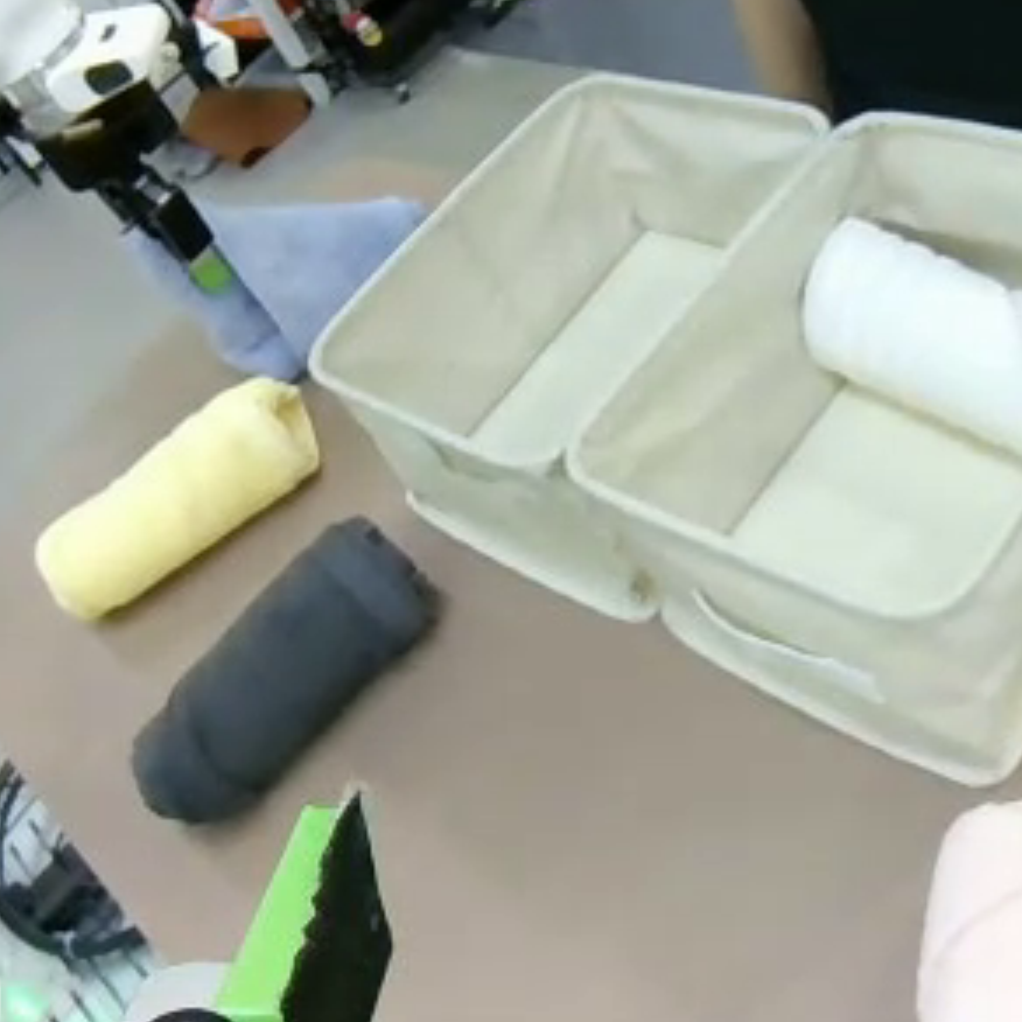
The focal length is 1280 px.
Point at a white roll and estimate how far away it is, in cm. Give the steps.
Location: (992, 358)
Endpoints: (917, 411), (975, 273)
Span in the image = √((975 - 917)² + (411 - 273)²) = 150 px
Real span ≈ 8.1 cm
Depth = focal length · real span / span in the image = 1280 · 8.1 / 150 = 69.1 cm
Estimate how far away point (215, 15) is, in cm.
306.4
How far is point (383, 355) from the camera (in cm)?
76.4
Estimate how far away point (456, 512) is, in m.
0.751
